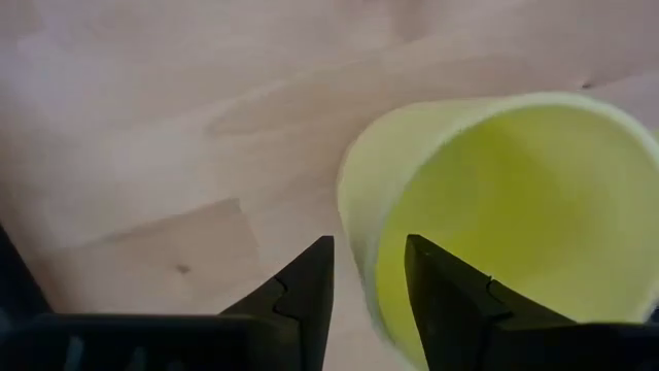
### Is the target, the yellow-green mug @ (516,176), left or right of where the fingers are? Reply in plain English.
Right.

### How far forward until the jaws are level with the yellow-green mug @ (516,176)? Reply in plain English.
About 4.8 cm, forward only.

